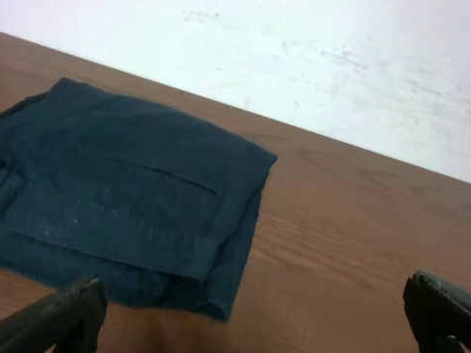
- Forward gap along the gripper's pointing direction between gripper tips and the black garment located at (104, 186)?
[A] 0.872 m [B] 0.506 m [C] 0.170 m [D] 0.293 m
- C
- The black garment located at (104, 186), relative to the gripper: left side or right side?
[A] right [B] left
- B
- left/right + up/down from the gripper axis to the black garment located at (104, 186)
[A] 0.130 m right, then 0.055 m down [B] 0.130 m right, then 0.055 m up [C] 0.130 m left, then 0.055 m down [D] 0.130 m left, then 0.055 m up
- C
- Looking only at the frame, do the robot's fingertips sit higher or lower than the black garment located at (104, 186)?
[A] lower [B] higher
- A
